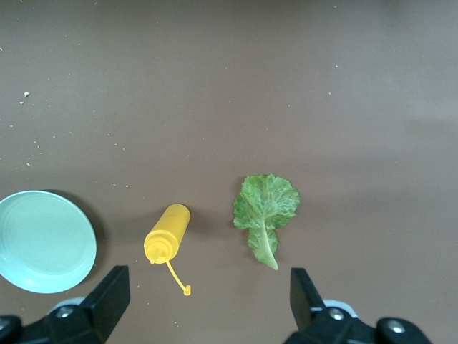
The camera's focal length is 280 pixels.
| fingertips to the yellow squeeze bottle near (162, 241) | 0.220 metres |
| side shift to align with the green lettuce leaf near (266, 203) | right 0.077 metres |
| end effector to the green lettuce leaf near (266, 203) axial | 0.328 metres |
